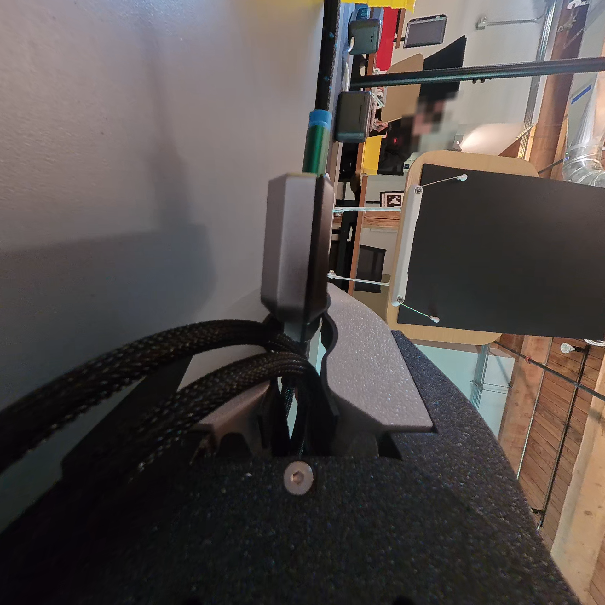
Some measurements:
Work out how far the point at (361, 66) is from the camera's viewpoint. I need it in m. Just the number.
1.77
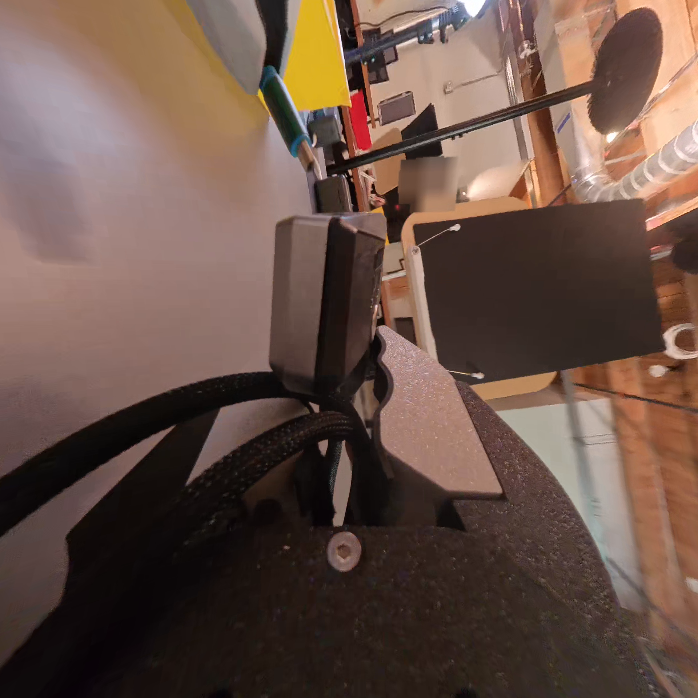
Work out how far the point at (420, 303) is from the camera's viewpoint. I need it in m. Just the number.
0.48
